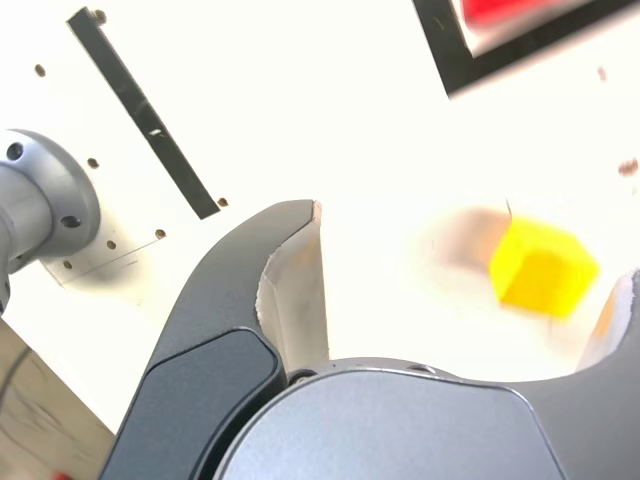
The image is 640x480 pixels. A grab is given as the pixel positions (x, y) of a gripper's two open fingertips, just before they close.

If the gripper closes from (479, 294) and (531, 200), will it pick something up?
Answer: Yes

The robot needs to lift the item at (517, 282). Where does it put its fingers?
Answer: [[482, 224], [601, 267]]

